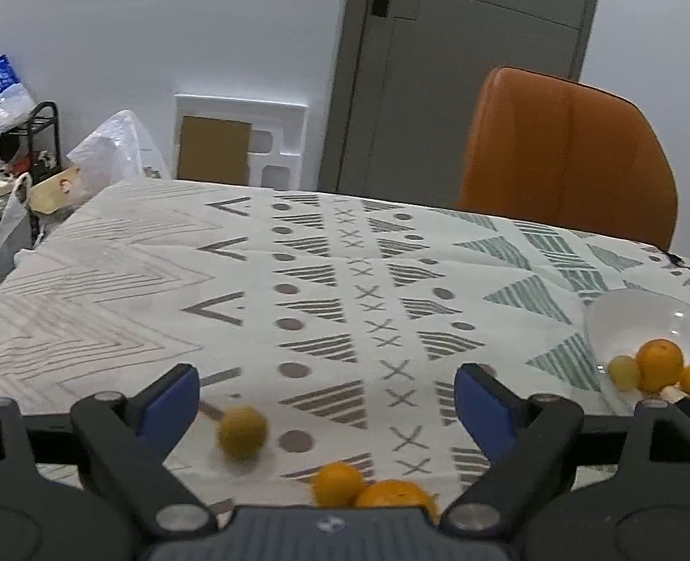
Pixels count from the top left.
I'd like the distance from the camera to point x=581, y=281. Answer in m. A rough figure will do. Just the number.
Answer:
0.45
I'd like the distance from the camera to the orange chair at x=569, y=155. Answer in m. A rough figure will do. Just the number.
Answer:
0.80
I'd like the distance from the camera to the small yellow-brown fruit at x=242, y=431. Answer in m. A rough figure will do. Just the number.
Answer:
0.23
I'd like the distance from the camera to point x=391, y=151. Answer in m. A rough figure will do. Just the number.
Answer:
1.72
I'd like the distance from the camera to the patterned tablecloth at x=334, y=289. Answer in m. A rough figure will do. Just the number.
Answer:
0.38
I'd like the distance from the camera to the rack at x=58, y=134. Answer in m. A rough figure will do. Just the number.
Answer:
1.58
